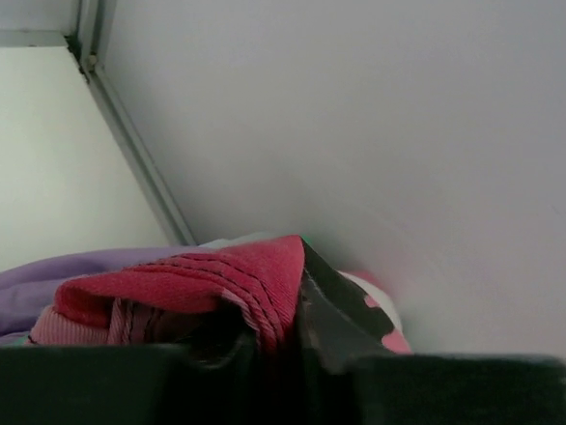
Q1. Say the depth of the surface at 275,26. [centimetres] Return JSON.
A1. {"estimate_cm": 26.5}

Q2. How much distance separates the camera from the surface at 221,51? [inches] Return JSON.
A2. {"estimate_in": 12.3}

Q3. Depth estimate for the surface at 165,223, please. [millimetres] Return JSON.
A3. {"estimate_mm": 388}

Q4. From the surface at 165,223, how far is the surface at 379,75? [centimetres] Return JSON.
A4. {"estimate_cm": 25.9}

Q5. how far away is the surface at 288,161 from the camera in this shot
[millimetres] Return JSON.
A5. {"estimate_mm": 297}

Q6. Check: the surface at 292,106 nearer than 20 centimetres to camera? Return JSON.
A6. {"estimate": false}

